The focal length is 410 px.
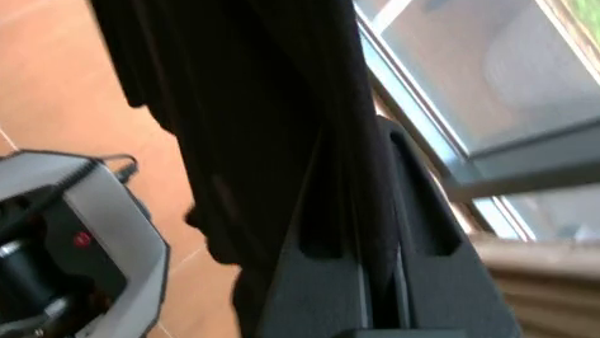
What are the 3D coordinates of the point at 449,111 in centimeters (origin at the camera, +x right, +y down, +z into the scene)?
(53.6, -20.5, 141.3)

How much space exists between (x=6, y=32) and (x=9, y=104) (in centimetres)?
19.5

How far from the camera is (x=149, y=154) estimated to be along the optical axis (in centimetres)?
116.0

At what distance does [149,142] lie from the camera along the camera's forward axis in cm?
116.3

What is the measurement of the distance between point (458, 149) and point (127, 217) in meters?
1.081

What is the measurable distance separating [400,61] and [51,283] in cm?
118.6

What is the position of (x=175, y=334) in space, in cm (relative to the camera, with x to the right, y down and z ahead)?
(-32.3, 43.5, 112.2)

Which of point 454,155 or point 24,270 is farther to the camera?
point 454,155

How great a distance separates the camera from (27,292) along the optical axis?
86.5 centimetres

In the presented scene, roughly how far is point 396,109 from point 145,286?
0.944m

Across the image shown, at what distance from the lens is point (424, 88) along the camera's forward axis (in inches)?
55.75

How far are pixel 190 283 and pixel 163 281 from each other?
0.239 metres

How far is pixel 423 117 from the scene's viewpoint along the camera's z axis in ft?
4.626

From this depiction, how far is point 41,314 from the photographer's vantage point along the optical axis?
86.8cm

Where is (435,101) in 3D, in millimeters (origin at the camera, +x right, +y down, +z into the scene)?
(488, -242, 1420)

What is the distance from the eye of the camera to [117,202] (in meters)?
0.910

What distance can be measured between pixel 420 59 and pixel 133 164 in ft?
3.197

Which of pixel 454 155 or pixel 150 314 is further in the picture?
pixel 454 155

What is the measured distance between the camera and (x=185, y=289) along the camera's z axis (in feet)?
3.754

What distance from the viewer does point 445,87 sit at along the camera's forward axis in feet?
4.491
